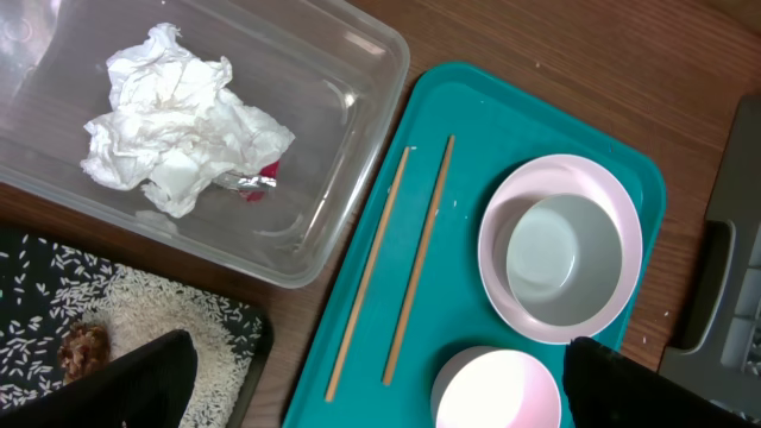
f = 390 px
* **the teal tray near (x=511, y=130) horizontal offset from tool tip:** right 13.2 centimeters
* **the brown food scrap separation from fingertips:** 30.1 centimeters
* **jaw tips to the teal tray forward along the approach axis:** 31.7 centimeters
* **the white bowl near (x=564, y=249) forward distance from tips along the approach axis:** 26.8 centimeters
* **the white bowl near (x=564, y=249) side relative to gripper (left/right):** right
